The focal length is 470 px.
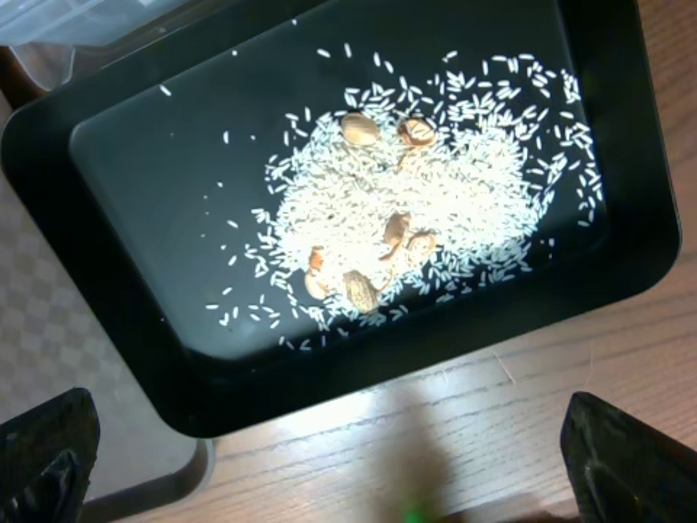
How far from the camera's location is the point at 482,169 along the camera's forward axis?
0.796 ft

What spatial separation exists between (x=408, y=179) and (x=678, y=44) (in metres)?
0.14

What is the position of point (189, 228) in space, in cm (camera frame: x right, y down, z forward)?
(-8.6, -1.8, 25.1)

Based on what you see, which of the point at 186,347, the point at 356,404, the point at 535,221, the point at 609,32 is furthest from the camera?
the point at 356,404

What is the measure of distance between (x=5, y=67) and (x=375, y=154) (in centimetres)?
19.0

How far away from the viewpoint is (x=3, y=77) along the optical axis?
8.84 inches

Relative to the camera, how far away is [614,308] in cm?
27.8

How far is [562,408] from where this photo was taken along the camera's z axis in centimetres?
30.2

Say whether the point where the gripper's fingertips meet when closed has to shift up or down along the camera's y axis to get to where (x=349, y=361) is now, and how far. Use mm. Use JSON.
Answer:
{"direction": "down", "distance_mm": 21}

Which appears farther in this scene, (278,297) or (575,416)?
(278,297)

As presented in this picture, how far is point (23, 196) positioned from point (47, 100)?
4.4 cm

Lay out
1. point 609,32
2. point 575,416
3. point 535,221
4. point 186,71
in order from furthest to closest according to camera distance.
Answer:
point 535,221 → point 186,71 → point 609,32 → point 575,416

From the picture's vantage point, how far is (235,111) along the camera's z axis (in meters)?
0.23

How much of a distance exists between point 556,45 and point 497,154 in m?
0.06

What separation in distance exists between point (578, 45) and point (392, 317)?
163 mm

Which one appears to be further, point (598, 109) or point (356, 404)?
point (356, 404)

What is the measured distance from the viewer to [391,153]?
237 millimetres

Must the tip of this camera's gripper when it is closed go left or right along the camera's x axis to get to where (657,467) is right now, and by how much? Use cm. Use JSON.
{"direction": "right", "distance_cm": 5.1}

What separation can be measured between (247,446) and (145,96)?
22.3cm

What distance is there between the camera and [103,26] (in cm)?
20.4

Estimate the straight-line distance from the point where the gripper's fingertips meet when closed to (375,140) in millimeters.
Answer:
170

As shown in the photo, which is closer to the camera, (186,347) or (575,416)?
(575,416)

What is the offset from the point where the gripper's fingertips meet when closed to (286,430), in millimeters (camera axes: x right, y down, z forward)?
(-35, 76, 210)

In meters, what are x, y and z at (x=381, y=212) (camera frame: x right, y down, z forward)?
(0.016, -0.025, 0.244)

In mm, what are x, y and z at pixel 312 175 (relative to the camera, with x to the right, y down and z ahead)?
(-18, -44, 240)

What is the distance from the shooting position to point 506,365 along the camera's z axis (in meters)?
0.29

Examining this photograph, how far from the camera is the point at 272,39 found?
22.0cm
